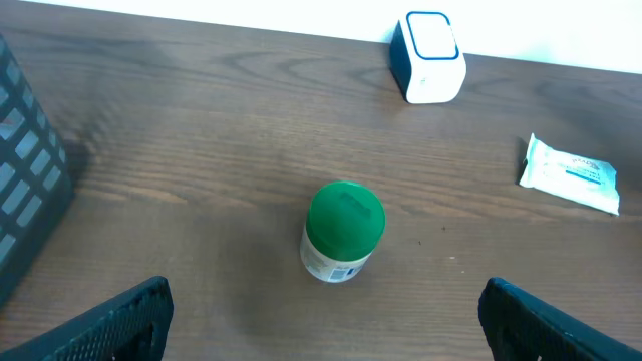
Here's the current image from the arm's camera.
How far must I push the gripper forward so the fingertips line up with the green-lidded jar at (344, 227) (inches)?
That'd be 6.0 inches.
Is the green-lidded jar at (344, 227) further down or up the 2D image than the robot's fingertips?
The green-lidded jar at (344, 227) is further up in the 2D image.
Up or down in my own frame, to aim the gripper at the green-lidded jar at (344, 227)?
The gripper should go down.
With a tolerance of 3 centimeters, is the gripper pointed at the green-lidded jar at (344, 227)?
No
